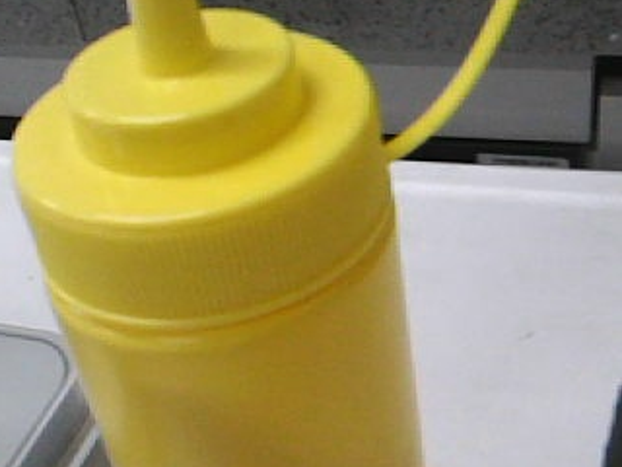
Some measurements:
Operator: Taking the point where the gripper's fingers meet when closed as the origin, give the x, y, z location of the bottle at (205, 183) in millimetres along the camera axes, x right, y down, z forward.
Robot: -16, -34, 24
